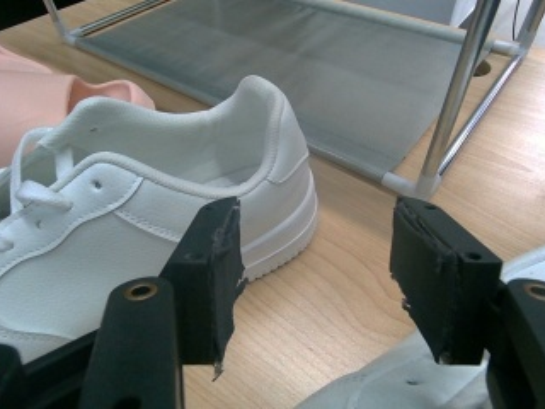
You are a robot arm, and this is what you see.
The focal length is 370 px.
Could you estimate how far the spot at pixel [506, 350] is from the camera in millimetres? Reply in plain English.
Its depth is about 67 mm.
Tell me if the spot at pixel [462, 184] is nearer to the camera than 100 mm.
nope
Estimate depth: the spot at pixel [389, 91]. In millimetres, please. Reply in plain English.
Its depth is about 354 mm.
